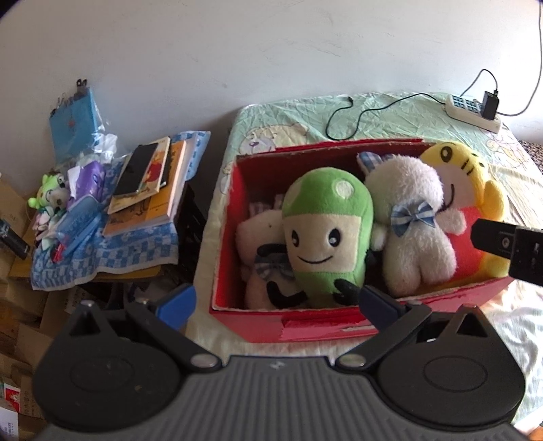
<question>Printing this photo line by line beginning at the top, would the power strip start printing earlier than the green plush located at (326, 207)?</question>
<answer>Yes</answer>
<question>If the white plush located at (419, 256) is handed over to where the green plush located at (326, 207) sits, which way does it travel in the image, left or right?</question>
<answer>Left</answer>
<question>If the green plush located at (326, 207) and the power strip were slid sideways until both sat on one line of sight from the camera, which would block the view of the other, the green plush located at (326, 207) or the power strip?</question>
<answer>The green plush</answer>
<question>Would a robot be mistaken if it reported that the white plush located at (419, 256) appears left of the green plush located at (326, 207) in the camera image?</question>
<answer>Yes</answer>
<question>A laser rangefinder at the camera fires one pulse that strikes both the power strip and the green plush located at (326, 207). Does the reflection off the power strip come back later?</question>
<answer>Yes</answer>
